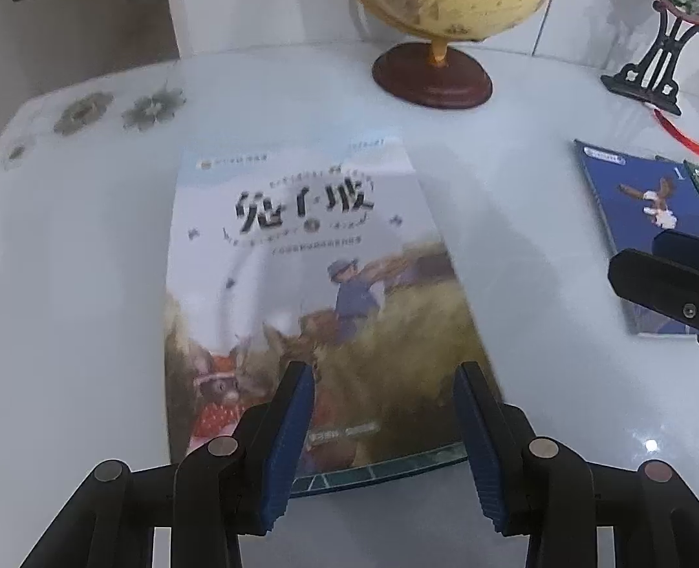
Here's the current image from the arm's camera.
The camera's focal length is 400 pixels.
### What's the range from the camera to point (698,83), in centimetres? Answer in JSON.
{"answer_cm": 47.3}

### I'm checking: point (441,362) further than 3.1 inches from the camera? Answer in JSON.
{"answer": true}

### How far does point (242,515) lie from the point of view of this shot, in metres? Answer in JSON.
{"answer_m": 0.066}

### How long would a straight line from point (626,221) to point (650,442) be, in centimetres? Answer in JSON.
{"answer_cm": 20.0}

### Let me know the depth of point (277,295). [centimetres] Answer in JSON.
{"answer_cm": 21.3}

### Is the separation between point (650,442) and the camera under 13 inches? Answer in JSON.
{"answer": true}

